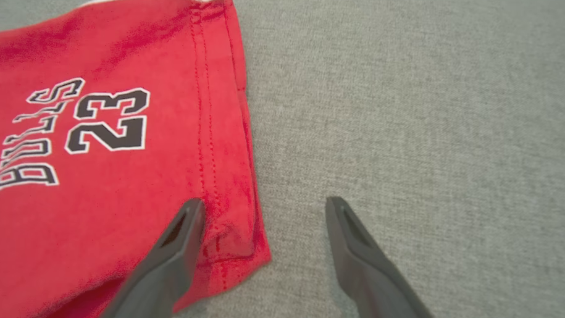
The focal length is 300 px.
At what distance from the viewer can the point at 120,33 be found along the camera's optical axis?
0.146m

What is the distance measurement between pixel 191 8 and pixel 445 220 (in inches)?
6.07

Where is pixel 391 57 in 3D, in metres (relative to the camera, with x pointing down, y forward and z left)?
(-0.054, 0.172, -0.058)

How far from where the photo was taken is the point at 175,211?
4.05 inches

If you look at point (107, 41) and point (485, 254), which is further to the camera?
point (107, 41)

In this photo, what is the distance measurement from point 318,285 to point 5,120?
0.150 m

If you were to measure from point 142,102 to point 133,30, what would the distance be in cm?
4.5

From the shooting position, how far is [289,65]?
16.5 centimetres

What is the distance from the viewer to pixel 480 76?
166 millimetres

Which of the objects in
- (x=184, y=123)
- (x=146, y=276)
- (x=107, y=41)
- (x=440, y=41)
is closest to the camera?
(x=146, y=276)

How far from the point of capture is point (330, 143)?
0.138 metres

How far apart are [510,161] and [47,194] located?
186mm

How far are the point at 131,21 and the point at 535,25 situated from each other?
232 millimetres

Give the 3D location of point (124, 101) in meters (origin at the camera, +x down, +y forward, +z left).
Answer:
(-0.025, 0.129, 0.069)

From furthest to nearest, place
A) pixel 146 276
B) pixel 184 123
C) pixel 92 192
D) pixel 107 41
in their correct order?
pixel 107 41 > pixel 184 123 > pixel 92 192 > pixel 146 276

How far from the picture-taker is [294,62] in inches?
6.56

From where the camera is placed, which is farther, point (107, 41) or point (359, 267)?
point (107, 41)

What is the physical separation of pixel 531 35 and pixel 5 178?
0.902ft

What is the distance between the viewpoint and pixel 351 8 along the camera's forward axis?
0.651 feet

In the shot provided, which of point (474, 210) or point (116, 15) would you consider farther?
point (116, 15)

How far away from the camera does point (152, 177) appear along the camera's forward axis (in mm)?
109

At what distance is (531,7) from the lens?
0.689ft

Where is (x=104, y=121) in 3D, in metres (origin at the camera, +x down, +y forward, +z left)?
(-0.016, 0.121, 0.074)
